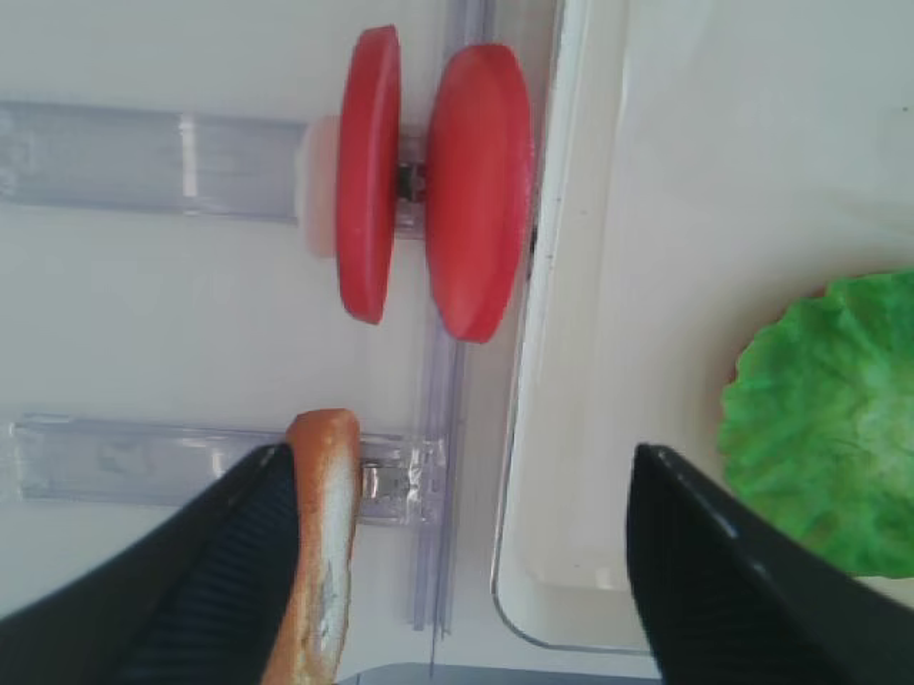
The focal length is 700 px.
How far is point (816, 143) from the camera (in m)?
0.24
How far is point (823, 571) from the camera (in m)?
0.08
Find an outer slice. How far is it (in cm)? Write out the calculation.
Position in the image: (480, 139)
Edge pixels: (474, 340), (483, 46)
Span in the image = sqrt((483 - 474)^2 + (340 - 46)^2) = 294 px
Real span ≈ 7.5 cm
Distance from the camera = focal length * real span / span in the image = 700 * 7.5 / 294 = 17.9 cm
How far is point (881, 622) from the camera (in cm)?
6.8
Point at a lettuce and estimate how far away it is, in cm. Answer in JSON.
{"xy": [817, 428], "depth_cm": 24.8}
